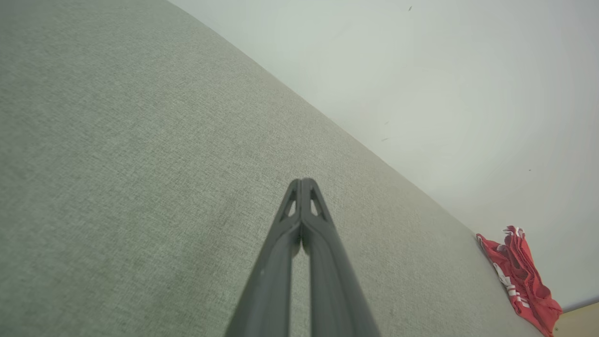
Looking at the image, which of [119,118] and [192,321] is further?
[119,118]

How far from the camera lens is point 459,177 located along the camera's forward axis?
2.303 ft

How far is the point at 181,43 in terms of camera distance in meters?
0.30

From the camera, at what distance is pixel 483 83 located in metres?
0.56

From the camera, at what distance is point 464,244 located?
1.477 ft

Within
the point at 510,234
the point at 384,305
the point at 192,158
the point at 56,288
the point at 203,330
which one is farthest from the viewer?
the point at 510,234

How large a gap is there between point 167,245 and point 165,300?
3.2 centimetres

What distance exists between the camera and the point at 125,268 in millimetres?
124

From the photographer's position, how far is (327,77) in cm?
59.8

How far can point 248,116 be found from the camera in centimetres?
27.3

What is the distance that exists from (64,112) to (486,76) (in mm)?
763

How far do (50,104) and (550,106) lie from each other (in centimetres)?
92.9

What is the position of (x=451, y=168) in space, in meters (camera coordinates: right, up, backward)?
(0.460, -0.001, -0.692)

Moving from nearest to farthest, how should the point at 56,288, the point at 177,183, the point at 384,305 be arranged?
the point at 56,288, the point at 177,183, the point at 384,305

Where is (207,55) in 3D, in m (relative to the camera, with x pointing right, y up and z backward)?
(-0.127, 0.157, -0.321)

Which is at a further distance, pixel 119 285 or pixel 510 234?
pixel 510 234

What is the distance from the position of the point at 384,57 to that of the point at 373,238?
1.545ft

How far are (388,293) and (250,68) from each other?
0.37m

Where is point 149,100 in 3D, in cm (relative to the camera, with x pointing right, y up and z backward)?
(-13.3, 6.1, -20.4)

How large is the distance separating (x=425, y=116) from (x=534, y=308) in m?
0.48

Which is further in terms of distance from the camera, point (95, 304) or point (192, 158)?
point (192, 158)

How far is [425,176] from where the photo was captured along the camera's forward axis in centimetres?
71.3

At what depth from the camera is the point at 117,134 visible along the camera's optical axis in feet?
0.55
